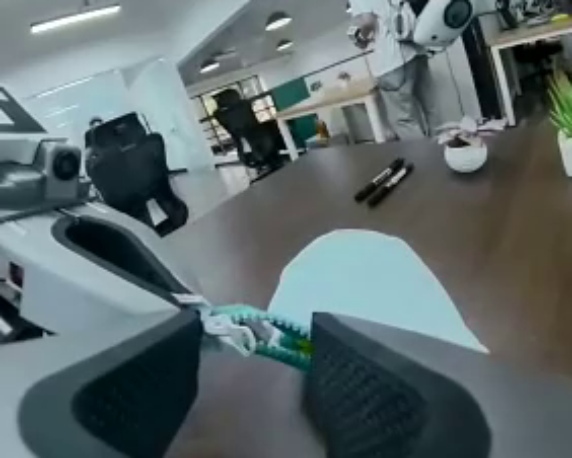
Please tell me the depth of pixel (386, 51) as seen from the camera.
155 cm
Please tell me the depth of pixel (21, 82) as seen from the camera.
304 cm
Please tell me the depth of pixel (376, 78) as seen from the camera.
170 cm
Please tell me the depth of pixel (530, 199) as seen from the camera.
31 cm
Please tell me the depth of pixel (65, 201) as seen from the camera.
15 cm
Please tell me the depth of pixel (19, 148) as seen from the camera.
12 cm
Pixel (453, 112) is less than 500 cm from camera, true? True or false?
True
How far would I have to move to get from pixel (530, 199) to pixel (65, 201) in a straight line?
44 cm
